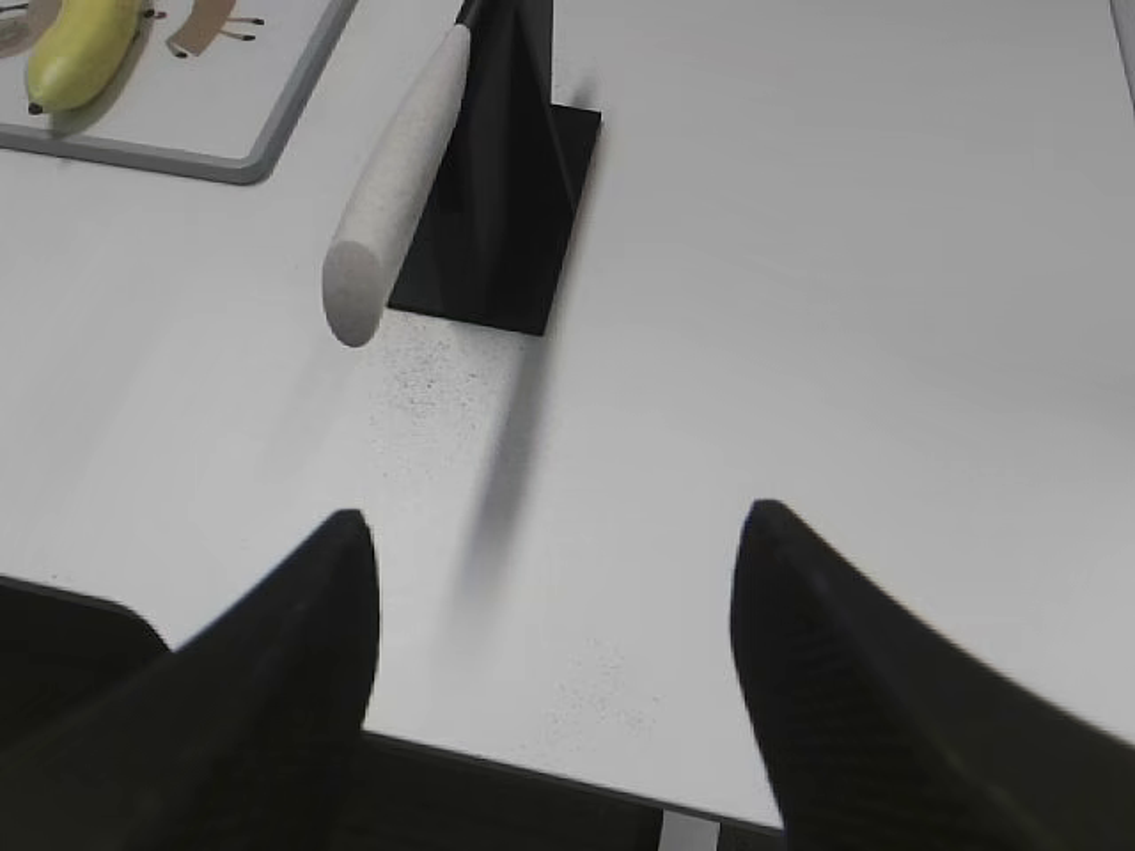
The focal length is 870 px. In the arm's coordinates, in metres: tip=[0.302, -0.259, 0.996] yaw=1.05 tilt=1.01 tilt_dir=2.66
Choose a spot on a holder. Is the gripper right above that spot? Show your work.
Holder: pixel (483, 265)
Where the gripper would land: (595, 819)
Gap right in the picture: about -0.042 m
Gap up in the picture: about 0.218 m
Picture right, in the arm's axes = (cos(yaw), sin(yaw)) = (cos(1.05), sin(1.05)) = (0.498, 0.867)
Picture up, in the arm's axes = (-sin(yaw), cos(yaw)) = (-0.867, 0.498)
Move = gap right * picture right + gap up * picture up = -0.042 * (0.498, 0.867) + 0.218 * (-0.867, 0.498) = (-0.210, 0.072) m
New position = tip + move = (0.302, -0.259) + (-0.210, 0.072) = (0.092, -0.187) m
Distance to move = sqrt((-0.210)^2 + 0.072^2) = 0.222 m
Lined up (within 0.02 m)? 0.222 >= 0.02, so no
